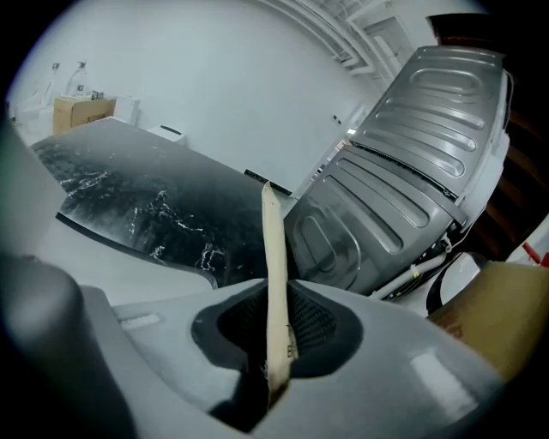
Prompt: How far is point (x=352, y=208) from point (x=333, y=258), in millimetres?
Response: 182 mm.

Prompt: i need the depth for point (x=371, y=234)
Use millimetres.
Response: 328 mm.

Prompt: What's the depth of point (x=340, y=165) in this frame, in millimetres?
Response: 510 mm.

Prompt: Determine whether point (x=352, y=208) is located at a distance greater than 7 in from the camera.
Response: Yes.

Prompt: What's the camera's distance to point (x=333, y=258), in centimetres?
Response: 40.8 cm.

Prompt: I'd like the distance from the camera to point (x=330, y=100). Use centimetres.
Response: 152.1 cm.

